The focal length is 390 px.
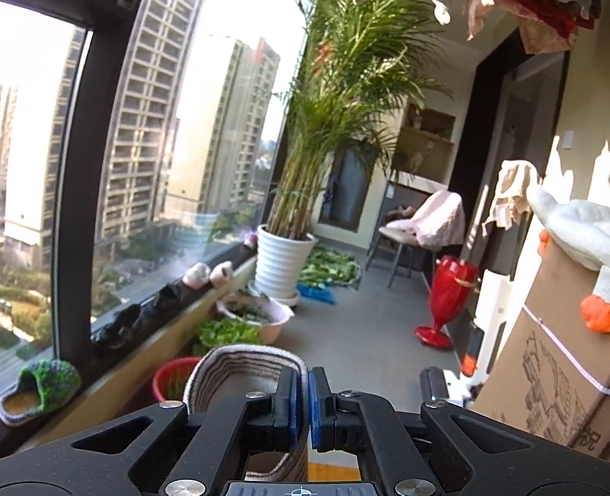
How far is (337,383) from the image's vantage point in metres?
1.624

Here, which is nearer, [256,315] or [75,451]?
[75,451]

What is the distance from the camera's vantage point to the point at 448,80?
146.08 inches

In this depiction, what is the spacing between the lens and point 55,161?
75.1 centimetres

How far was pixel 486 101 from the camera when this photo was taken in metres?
3.589

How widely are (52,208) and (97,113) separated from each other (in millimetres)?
248

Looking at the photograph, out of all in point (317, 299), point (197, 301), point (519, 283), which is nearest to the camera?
point (519, 283)

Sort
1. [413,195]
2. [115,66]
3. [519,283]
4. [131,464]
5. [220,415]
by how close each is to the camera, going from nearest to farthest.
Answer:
[131,464] < [220,415] < [115,66] < [519,283] < [413,195]

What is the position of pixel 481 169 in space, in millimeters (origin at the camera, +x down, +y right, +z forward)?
(-836, 1818, 3699)

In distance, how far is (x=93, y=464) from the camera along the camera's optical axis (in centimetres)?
5.7

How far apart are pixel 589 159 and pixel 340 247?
9.316 ft

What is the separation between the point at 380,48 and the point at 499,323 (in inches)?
57.53

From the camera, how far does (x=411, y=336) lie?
7.453ft

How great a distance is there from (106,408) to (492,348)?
1435mm

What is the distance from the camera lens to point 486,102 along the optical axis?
359.0cm

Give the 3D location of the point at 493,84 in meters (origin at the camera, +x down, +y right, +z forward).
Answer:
(-1.766, 1.981, 3.520)

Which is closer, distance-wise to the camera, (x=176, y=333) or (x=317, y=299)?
(x=176, y=333)

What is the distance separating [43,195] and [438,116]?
4079 mm

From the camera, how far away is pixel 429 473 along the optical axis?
59 millimetres

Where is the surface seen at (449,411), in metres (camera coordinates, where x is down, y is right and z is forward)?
(0.039, 0.036, 0.085)

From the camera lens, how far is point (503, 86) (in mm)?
3474

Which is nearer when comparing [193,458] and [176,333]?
[193,458]

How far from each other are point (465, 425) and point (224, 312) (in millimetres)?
1703
